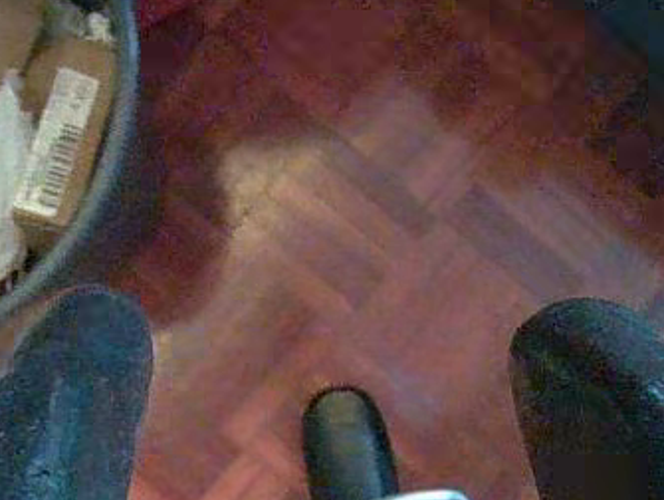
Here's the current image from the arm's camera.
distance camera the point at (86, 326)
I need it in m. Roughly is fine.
0.09 meters.
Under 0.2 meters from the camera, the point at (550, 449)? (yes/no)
Yes.
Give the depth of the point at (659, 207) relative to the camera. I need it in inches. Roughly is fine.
Estimated at 26 inches.
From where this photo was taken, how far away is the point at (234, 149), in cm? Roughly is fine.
66 centimeters, roughly.
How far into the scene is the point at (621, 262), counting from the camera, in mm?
664 millimeters or so.
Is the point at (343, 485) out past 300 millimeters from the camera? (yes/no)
Yes.
